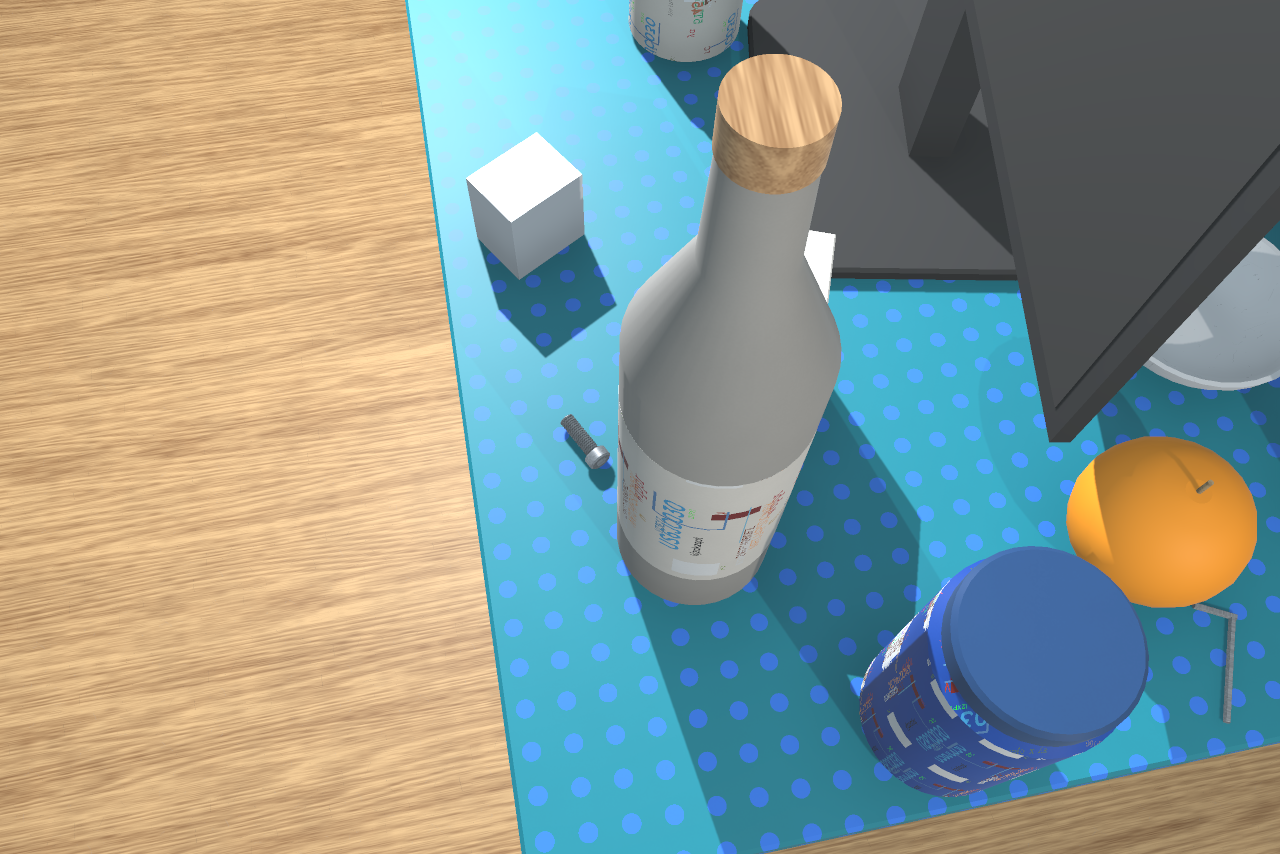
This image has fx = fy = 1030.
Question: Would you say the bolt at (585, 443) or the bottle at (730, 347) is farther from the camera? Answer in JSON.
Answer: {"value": "bolt"}

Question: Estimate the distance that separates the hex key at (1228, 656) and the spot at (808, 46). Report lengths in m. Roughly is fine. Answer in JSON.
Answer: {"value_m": 0.42}

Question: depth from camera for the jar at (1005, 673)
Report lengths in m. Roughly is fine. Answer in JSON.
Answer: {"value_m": 0.35}

